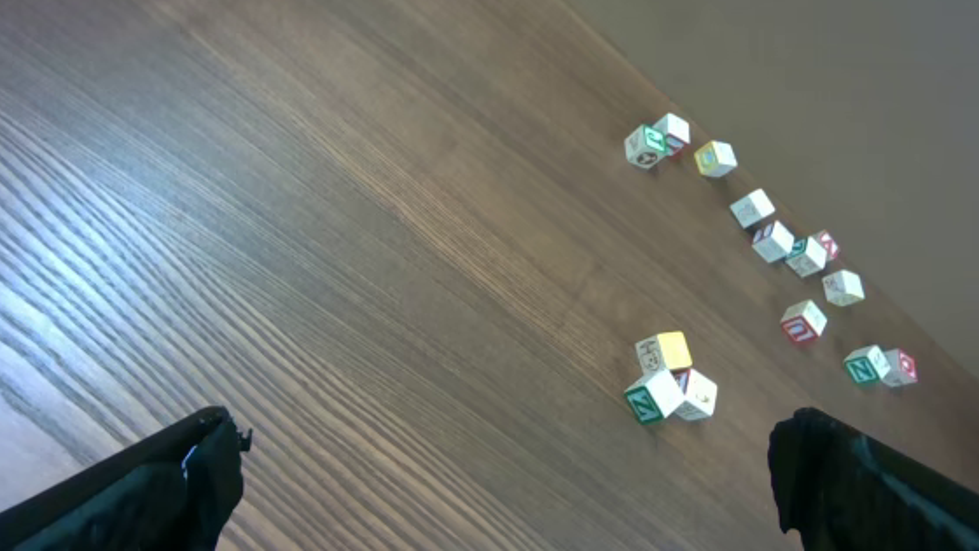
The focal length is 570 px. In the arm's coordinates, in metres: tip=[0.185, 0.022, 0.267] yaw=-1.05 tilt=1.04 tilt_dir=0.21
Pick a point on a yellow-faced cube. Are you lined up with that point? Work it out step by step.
Yellow-faced cube: pixel (661, 350)
Going straight down, the gripper lands at: (272, 513)
Offset right in the image ~ 0.271 m
Offset up in the image ~ 0.129 m
Image right, in the arm's axes = (cos(yaw), sin(yaw)) = (cos(-1.05), sin(-1.05)) = (0.498, -0.867)
Image up, in the arm's axes = (-sin(yaw), cos(yaw)) = (0.867, 0.498)
Move = offset right * image right + offset up * image up = 0.271 * (0.498, -0.867) + 0.129 * (0.867, 0.498) = (0.247, -0.171) m
Target = tip + move = (0.185, 0.022) + (0.247, -0.171) = (0.432, -0.149) m
Distance to move = sqrt(0.247**2 + (-0.171)**2) = 0.300 m
Lined up (within 0.02 m)? 0.300 >= 0.02, so no
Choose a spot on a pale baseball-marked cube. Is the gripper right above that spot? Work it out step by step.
Pale baseball-marked cube: pixel (652, 396)
Going straight down, the gripper lands at: (272, 513)
Offset right in the image ~ 0.256 m
Offset up in the image ~ 0.091 m
Image right, in the arm's axes = (cos(yaw), sin(yaw)) = (cos(-1.05), sin(-1.05)) = (0.498, -0.867)
Image up, in the arm's axes = (-sin(yaw), cos(yaw)) = (0.867, 0.498)
Move = offset right * image right + offset up * image up = 0.256 * (0.498, -0.867) + 0.091 * (0.867, 0.498) = (0.206, -0.177) m
Target = tip + move = (0.185, 0.022) + (0.206, -0.177) = (0.391, -0.155) m
Distance to move = sqrt(0.206**2 + (-0.177)**2) = 0.272 m
Lined up (within 0.02 m)? 0.272 >= 0.02, so no
